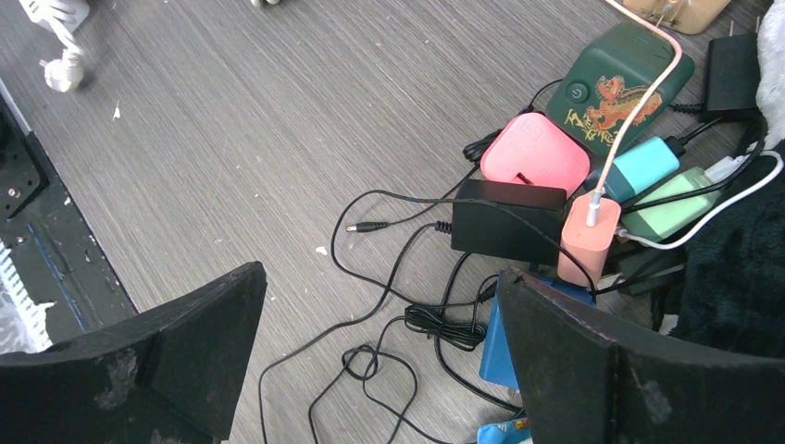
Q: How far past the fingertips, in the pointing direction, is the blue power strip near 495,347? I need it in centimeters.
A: I'd say 1.7 cm.
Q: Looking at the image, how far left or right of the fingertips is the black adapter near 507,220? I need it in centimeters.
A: Looks like 8.1 cm right.
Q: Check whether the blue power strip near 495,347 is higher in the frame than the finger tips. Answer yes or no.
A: No.
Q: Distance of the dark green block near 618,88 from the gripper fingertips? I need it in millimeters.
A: The gap is 187 mm.
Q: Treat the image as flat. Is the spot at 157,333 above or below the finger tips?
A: In the image, the spot at 157,333 is below the finger tips.
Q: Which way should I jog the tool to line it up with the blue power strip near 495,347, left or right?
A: Right, judging by the image.
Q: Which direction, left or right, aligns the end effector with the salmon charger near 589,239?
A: I'm going with right.
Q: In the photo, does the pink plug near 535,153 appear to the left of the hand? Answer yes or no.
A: no
